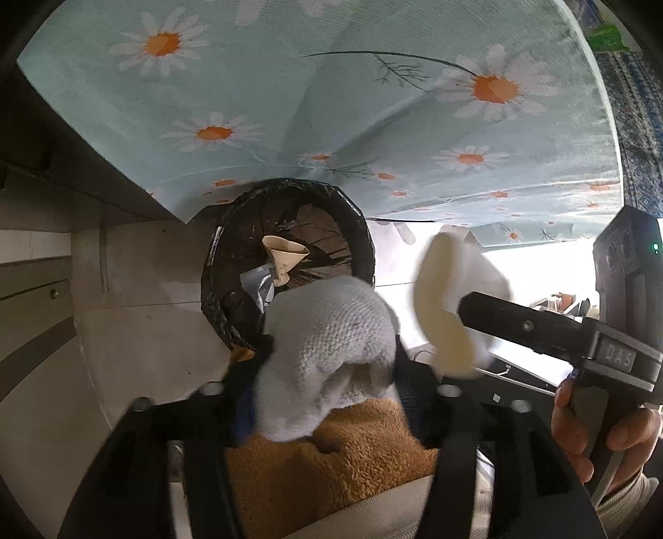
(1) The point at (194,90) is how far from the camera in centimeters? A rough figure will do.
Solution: The point at (194,90) sits 8 centimetres from the camera.
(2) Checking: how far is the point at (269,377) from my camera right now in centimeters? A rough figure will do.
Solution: The point at (269,377) lies at roughly 10 centimetres from the camera.
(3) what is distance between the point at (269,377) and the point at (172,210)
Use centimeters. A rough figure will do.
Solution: The 3D distance between the point at (269,377) and the point at (172,210) comes to 30 centimetres.
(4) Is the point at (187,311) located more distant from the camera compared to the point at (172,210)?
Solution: yep
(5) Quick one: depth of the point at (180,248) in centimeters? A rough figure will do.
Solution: The estimated depth of the point at (180,248) from the camera is 70 centimetres.
